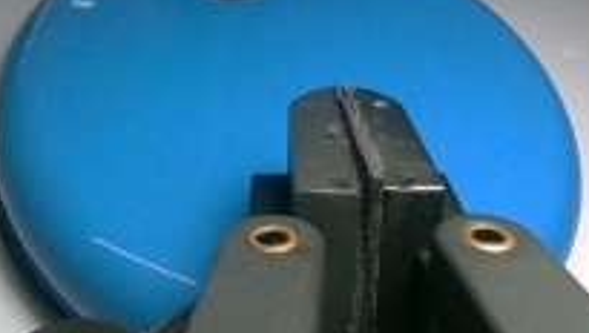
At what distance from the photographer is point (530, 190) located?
13.2 cm

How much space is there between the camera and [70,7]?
0.14 metres

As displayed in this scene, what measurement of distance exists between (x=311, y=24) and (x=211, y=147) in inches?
1.81

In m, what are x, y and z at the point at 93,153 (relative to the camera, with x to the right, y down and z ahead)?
(-0.039, -0.003, 0.119)

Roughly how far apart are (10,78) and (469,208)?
0.10 metres

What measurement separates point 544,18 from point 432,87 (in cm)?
9.5

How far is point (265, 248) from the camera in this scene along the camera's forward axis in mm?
71

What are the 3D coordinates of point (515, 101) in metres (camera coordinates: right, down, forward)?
(0.051, -0.015, 0.146)

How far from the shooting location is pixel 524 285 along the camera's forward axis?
65 mm

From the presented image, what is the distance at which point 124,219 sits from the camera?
112 mm

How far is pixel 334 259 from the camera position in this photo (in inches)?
3.10

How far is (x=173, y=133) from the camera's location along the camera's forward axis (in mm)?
124

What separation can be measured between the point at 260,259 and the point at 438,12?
11.3 cm

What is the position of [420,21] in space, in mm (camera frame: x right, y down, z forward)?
(32, -37, 158)

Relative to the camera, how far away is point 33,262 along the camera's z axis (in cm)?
11.7

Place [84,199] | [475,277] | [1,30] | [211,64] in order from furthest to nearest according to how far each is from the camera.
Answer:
[1,30], [211,64], [84,199], [475,277]

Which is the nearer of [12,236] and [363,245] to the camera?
[363,245]

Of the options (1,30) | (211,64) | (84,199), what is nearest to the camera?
(84,199)

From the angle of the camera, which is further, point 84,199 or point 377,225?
point 84,199

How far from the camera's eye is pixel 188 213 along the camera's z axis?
114mm

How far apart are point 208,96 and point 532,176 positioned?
71 mm

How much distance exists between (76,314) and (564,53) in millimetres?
169

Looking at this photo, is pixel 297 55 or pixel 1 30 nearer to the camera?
pixel 297 55
